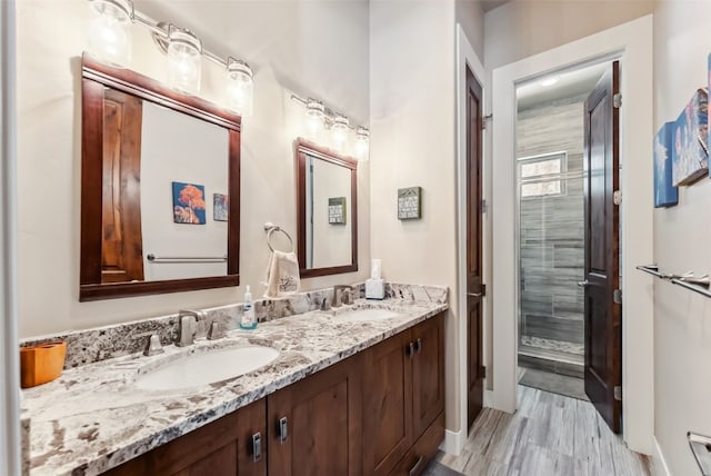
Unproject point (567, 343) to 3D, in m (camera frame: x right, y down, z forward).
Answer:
(2.14, 1.06, 3.23)

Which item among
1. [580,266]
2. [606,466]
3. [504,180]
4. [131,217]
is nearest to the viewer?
[131,217]

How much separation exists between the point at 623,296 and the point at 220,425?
2405 mm

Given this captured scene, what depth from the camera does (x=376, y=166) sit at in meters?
2.32

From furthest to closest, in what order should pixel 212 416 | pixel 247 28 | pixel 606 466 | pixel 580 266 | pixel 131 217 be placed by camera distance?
pixel 580 266 > pixel 606 466 > pixel 247 28 > pixel 131 217 > pixel 212 416

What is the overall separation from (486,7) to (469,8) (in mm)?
391

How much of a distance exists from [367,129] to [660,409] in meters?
2.42

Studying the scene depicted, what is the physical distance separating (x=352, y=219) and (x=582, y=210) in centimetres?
248

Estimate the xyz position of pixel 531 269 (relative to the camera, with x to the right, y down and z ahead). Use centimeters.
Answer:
(192, 35, 349)

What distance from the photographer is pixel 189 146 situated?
50.9 inches

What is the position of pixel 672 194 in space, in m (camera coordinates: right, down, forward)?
(1.45, -0.20, 1.46)

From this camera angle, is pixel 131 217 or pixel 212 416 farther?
pixel 131 217

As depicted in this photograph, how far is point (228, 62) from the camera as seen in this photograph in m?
1.40

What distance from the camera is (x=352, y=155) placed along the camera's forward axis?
85.7 inches

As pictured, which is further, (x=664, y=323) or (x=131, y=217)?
(x=664, y=323)

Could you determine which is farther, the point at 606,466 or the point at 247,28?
the point at 606,466

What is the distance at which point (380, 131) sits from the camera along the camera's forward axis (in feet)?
7.59

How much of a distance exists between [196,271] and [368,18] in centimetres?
219

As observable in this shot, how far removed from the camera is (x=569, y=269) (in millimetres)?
3246

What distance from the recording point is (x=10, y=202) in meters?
0.36

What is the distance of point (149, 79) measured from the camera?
1166mm

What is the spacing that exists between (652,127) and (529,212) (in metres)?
1.65

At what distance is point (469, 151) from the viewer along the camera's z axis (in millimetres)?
2209
